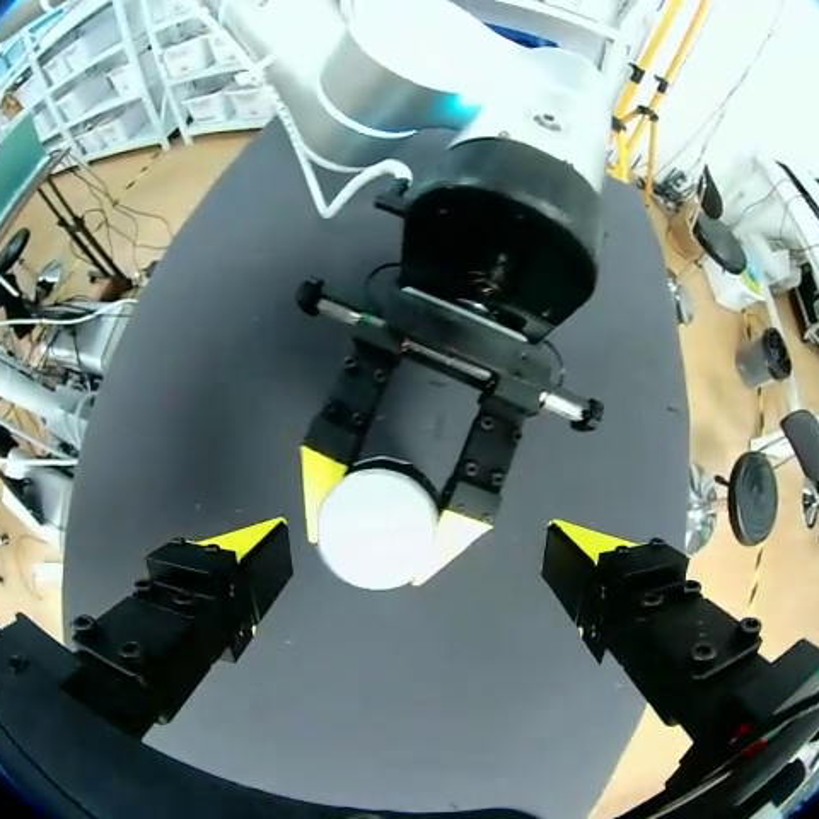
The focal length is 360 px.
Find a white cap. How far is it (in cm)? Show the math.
Location: (376, 519)
Endpoints: (319, 514), (432, 542)
Apparent size = √((432 - 319)² + (542 - 514)²) = 116 px
True size ≈ 3.6 cm
Distance from the camera = focal length · true size / apparent size = 360 · 3.6 / 116 = 11.2 cm
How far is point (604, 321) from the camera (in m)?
0.377
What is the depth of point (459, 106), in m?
0.192
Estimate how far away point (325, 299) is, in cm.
15.7
